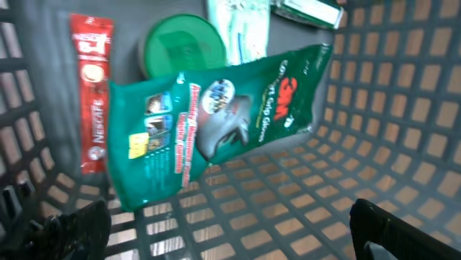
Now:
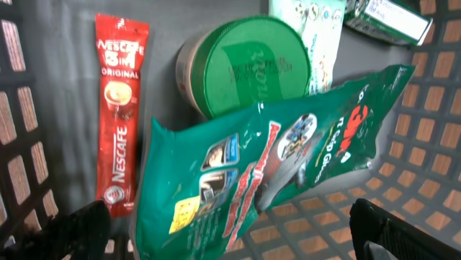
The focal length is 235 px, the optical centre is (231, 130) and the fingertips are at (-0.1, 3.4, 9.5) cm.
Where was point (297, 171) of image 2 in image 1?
[237, 129]
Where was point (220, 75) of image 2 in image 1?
[158, 55]
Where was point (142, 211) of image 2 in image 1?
[109, 141]
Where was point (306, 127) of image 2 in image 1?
[224, 89]
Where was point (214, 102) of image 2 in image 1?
[155, 74]
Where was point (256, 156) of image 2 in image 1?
[185, 107]
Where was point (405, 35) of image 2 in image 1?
[322, 20]
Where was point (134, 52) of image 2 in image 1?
[102, 42]
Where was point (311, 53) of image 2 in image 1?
[243, 37]
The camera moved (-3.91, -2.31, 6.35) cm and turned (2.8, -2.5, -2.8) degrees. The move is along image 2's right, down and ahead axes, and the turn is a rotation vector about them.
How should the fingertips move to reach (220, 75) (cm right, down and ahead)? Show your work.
In image 1: (158, 55)
Lens distortion: small
Without the rotation = (158, 55) rotated by (-2.8, 2.5, 2.8) degrees = (173, 65)
Parallax in x = 173 − 220 = -47 px
Pixels from centre = 173 − 231 = -58 px
Depth = (focal length × move right − pixels from centre × move ahead) ÷ parallax = (235 × (-3.91) − (-58) × 6.35) ÷ (-47) = (-918.85 − (-368.3)) ÷ (-47) = -550.55 ÷ (-47) = 11.7 cm
Right of the camera = (x − centre x) × depth ÷ focal length = (220 − 231) × 11.7 ÷ 235 = -0.5 cm
Down from the camera = (y − centre y) × depth ÷ focal length = (75 − 130) × 11.7 ÷ 235 = -2.7 cm
Offset = (right, down, depth) − fingertips = (-0.5, -2.7, 11.7) − (-0.1, 3.4, 9.5) = (-0.4, -6.1, 2.2) cm
Between the fingers? no
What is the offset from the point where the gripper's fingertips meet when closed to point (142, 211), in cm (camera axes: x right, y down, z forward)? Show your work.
In image 1: (109, 141)
Lens distortion: small
Without the rotation = (109, 141) rotated by (-2.8, 2.5, 2.8) degrees = (121, 147)
Parallax in y = 147 − 211 = -64 px
Pixels from centre = 147 − 130 = 17 px
Depth = (focal length × move down − pixels from centre × move ahead) ÷ parallax = (235 × (-2.31) − 17 × 6.35) ÷ (-64) = (-542.85 − 107.95) ÷ (-64) = -650.8 ÷ (-64) = 10.2 cm
Right of the camera = (x − centre x) × depth ÷ focal length = (142 − 231) × 10.2 ÷ 235 = -3.9 cm
Down from the camera = (y − centre y) × depth ÷ focal length = (211 − 130) × 10.2 ÷ 235 = 3.5 cm
Offset = (right, down, depth) − fingertips = (-3.9, 3.5, 10.2) − (-0.1, 3.4, 9.5) = (-3.8, 0.1, 0.7) cm
Between the fingers? maybe
